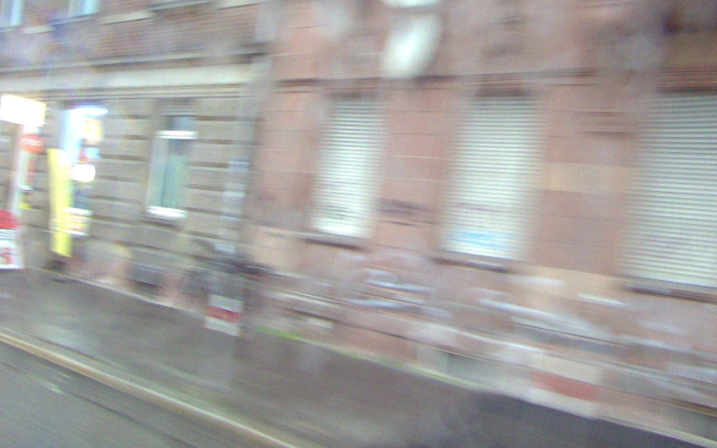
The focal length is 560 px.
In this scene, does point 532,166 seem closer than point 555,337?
No

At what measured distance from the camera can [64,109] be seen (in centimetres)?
1162

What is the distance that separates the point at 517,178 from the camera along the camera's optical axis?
259 inches

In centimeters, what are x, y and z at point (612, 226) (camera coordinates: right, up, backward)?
(266, -3, -573)

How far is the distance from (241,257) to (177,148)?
9.95ft

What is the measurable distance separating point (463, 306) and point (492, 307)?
355mm

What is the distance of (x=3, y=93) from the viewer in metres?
12.7

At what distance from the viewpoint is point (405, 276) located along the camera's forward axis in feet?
22.7

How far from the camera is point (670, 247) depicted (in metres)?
5.62

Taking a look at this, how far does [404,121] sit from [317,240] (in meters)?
1.96

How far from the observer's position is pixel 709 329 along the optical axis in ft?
17.1

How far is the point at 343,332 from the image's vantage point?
7.17m

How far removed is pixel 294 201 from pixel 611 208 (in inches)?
167

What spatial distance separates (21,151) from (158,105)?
4702 millimetres

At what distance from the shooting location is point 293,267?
794 centimetres

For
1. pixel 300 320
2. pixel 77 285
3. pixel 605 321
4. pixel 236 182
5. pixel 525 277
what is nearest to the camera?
pixel 605 321

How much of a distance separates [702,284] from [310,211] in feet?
16.1

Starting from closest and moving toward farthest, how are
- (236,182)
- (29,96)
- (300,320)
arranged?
(300,320), (236,182), (29,96)

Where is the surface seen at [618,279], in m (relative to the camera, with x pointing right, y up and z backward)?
(2.69, -0.54, -5.65)

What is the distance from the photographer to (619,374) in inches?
214

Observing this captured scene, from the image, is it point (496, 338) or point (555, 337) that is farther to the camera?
point (496, 338)

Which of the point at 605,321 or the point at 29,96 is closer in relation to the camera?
the point at 605,321

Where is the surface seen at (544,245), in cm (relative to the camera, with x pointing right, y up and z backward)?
(205, -23, -605)
